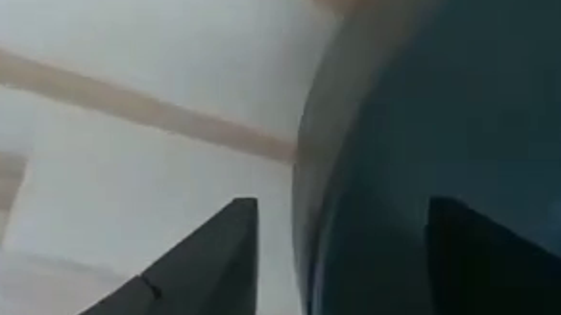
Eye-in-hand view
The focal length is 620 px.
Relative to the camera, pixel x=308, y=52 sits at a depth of sixteen centimetres.
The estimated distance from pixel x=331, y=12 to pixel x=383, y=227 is six centimetres.
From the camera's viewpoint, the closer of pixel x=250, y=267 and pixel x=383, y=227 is pixel x=250, y=267.
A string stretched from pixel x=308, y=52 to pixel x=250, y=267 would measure eight centimetres.
